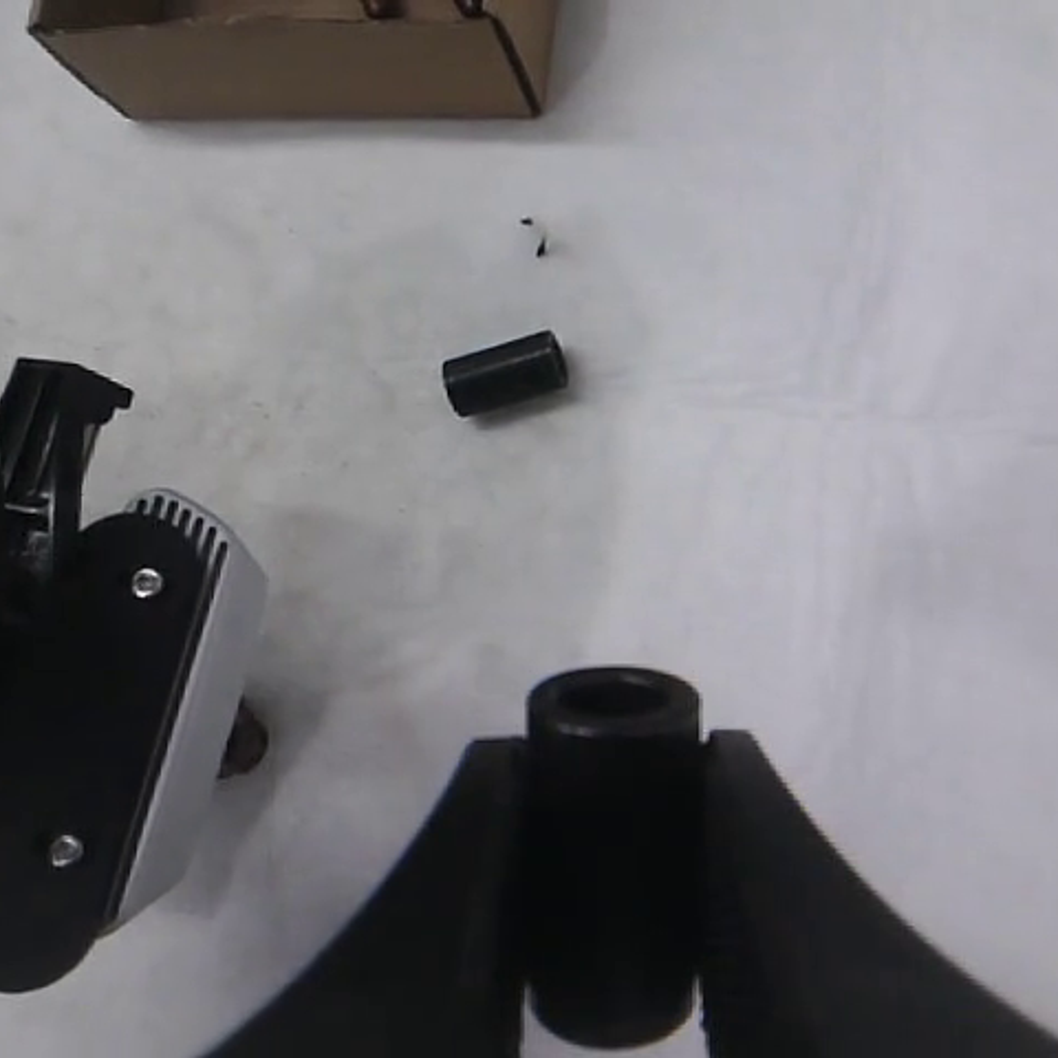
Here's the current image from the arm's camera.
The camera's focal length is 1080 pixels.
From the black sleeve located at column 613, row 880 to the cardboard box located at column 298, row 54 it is 292 millimeters.
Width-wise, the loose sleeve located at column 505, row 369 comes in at 19 millimeters.
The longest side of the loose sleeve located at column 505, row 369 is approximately 36 millimeters.
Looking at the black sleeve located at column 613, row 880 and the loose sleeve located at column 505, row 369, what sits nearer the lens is the black sleeve.
